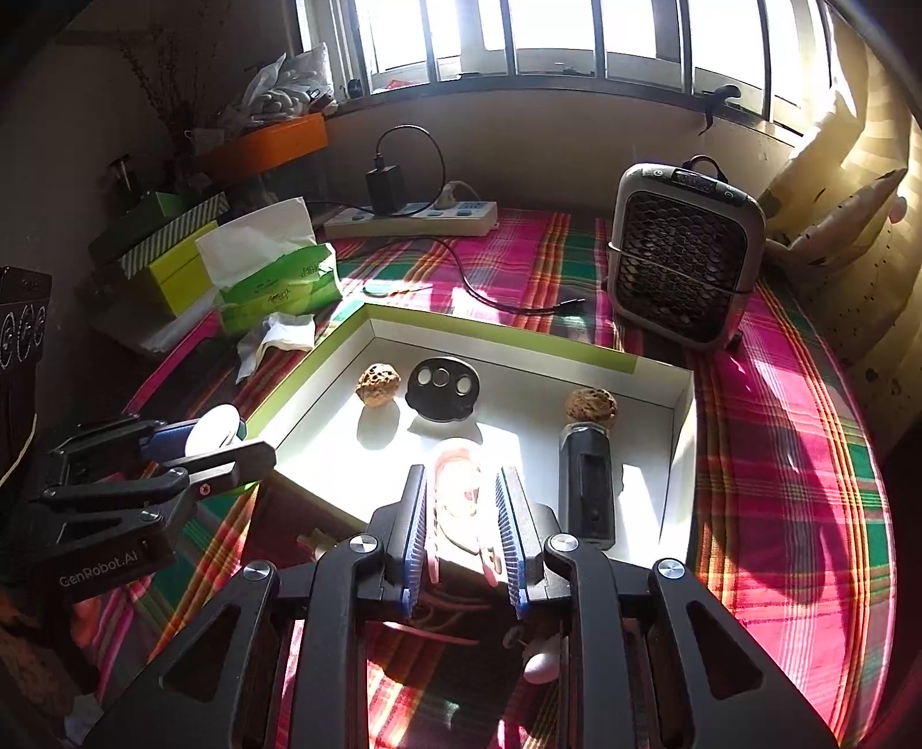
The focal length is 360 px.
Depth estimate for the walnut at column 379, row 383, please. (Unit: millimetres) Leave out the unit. 219
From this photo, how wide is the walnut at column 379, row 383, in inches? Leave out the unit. 1.1
